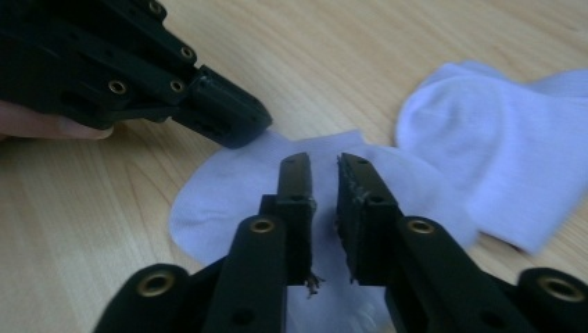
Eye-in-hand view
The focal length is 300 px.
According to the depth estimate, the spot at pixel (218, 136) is 13.6cm from the camera.
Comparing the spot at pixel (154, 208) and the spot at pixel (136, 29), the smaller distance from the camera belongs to the spot at pixel (136, 29).
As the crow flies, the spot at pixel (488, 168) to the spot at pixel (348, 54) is 10.6cm.
